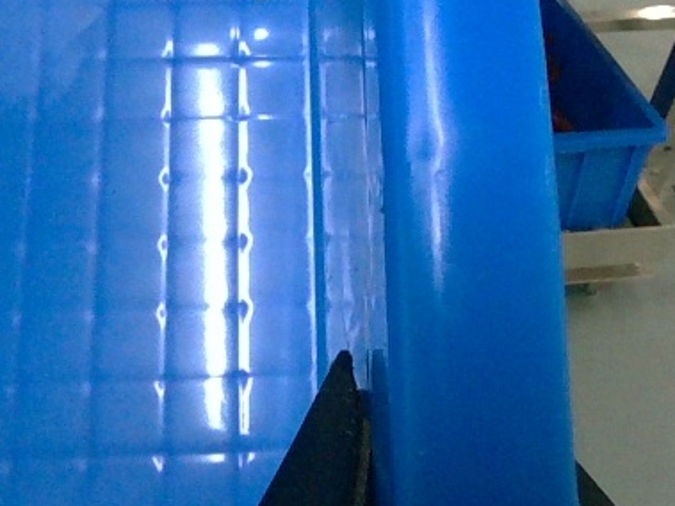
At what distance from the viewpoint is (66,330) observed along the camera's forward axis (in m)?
0.22

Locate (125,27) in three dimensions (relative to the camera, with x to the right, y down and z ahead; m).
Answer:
(-0.071, -0.076, 0.239)

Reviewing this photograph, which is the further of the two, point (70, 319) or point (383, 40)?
point (70, 319)

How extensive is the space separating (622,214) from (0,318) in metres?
0.95

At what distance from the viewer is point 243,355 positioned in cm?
22.2

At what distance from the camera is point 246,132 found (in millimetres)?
235

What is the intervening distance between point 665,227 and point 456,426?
103.1cm

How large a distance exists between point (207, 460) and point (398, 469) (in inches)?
6.29

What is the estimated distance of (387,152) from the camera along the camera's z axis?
0.07m

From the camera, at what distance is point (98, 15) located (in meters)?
0.24

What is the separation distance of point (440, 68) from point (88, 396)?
0.593 ft

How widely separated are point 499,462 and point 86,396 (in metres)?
0.18

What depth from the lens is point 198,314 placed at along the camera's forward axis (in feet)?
0.73

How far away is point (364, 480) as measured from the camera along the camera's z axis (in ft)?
0.24

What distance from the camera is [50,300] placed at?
222 mm

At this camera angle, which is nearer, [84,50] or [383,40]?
[383,40]

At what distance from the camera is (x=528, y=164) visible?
67 millimetres

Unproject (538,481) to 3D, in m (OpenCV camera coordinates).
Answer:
(0.018, 0.020, 0.064)

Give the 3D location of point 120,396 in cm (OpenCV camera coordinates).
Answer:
(-6.5, 4.3, 21.8)

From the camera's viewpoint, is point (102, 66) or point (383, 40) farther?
point (102, 66)
